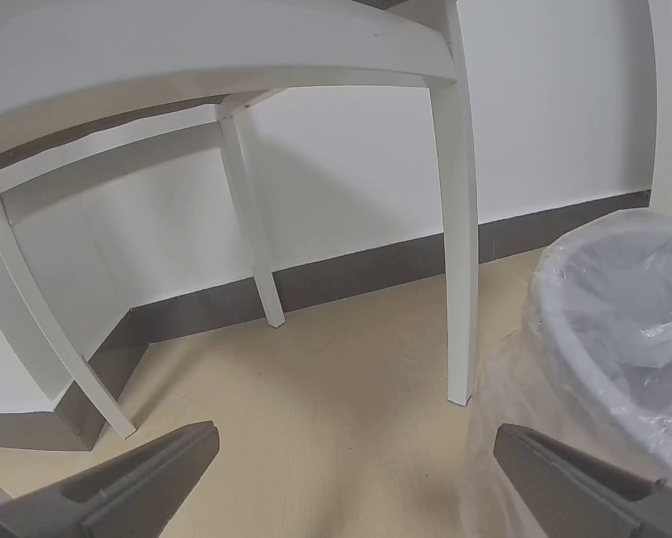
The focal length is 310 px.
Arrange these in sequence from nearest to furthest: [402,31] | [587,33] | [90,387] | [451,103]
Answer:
[402,31] → [451,103] → [90,387] → [587,33]

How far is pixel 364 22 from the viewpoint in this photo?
0.12 metres

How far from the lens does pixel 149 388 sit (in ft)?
1.59

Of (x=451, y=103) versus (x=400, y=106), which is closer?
(x=451, y=103)

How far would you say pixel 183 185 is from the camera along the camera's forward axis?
51.1 cm

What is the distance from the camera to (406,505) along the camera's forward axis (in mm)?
249

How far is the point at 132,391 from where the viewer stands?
18.97 inches

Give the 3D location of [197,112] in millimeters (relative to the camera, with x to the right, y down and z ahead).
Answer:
(-237, -265, 464)

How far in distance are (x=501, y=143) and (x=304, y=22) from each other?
1.920 feet

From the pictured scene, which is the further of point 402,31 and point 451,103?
point 451,103

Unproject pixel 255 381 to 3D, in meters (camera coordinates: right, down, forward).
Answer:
(-0.130, 0.177, 0.462)

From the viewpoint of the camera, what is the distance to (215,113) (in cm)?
42.5

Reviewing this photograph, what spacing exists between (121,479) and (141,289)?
627mm

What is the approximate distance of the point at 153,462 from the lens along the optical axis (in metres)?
0.06

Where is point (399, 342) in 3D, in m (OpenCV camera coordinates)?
(0.101, 0.118, 0.477)

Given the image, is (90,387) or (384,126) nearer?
(90,387)

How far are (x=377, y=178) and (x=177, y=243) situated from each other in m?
0.40

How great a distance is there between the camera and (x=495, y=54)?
0.47m

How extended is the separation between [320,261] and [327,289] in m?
0.06

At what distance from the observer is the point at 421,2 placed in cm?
17.9

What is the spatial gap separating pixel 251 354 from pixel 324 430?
224 millimetres

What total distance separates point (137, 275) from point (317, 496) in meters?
0.53

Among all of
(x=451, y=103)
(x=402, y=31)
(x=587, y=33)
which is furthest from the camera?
(x=587, y=33)
